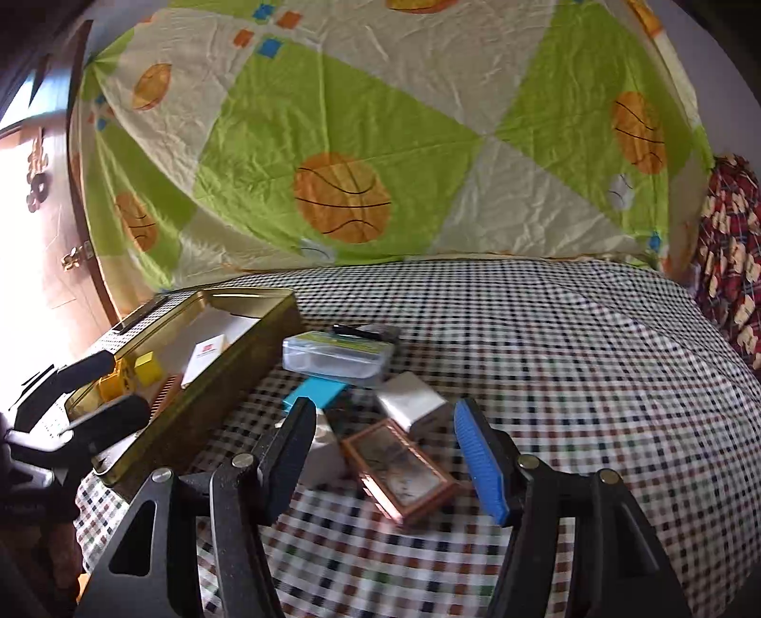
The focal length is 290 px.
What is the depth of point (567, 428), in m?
0.173
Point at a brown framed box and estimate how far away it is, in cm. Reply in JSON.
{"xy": [404, 468], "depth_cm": 15.4}
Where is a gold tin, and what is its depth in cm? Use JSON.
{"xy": [209, 409], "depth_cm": 20.2}
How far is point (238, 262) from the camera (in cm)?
53.1
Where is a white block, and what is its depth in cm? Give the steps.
Position in the image: (412, 398)
Opposite edges: (386, 380), (438, 426)
Span in pixels = √((438 − 386)² + (426 − 380)²) = 69 px
Physical span ≈ 5.1 cm
Distance = focal length × physical span / span in pixels = 290 × 5.1 / 69 = 21.4 cm
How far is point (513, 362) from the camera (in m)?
0.244
